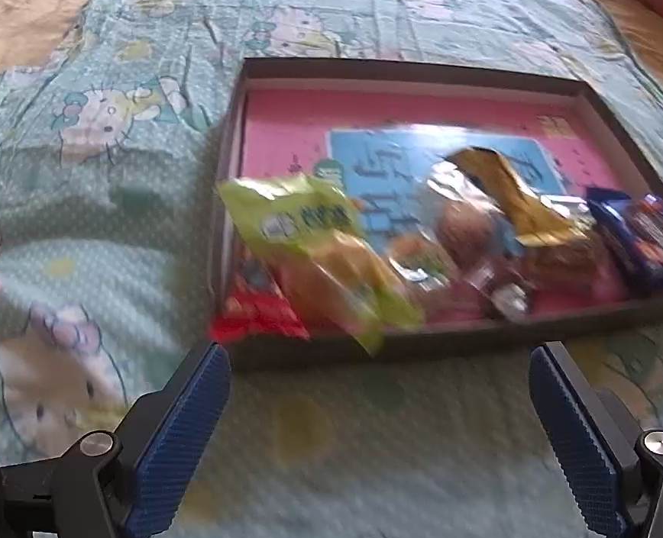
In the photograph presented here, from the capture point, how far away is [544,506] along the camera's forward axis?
0.185 metres

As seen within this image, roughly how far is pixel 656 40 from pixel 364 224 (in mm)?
617

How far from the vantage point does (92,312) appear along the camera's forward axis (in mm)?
212

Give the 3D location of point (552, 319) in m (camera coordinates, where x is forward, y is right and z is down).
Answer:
(0.210, 0.106, 0.026)

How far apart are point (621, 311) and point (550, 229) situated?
6.1cm

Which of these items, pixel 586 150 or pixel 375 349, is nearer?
pixel 375 349

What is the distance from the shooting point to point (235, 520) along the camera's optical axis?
0.565 ft

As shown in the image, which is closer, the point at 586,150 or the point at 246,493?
the point at 246,493

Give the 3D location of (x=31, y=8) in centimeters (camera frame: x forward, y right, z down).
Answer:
(38.5, -34.4, -27.2)

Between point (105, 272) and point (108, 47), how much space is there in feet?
0.807

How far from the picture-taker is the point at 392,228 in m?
0.272

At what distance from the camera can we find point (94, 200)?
0.263 metres

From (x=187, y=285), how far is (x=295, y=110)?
157 mm

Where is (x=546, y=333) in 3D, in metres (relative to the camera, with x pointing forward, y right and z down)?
(0.222, 0.109, 0.035)

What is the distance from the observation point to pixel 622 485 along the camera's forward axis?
65 millimetres

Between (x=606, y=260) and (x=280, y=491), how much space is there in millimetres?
212

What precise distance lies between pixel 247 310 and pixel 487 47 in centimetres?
38.5

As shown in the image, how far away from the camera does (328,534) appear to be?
0.174 m

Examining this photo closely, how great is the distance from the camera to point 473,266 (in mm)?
240

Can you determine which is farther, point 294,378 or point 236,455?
point 294,378

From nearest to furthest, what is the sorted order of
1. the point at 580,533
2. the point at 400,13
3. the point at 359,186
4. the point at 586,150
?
the point at 580,533 → the point at 359,186 → the point at 586,150 → the point at 400,13

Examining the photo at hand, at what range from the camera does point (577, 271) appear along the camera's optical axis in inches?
9.38

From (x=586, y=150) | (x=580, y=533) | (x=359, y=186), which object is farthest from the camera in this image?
(x=586, y=150)
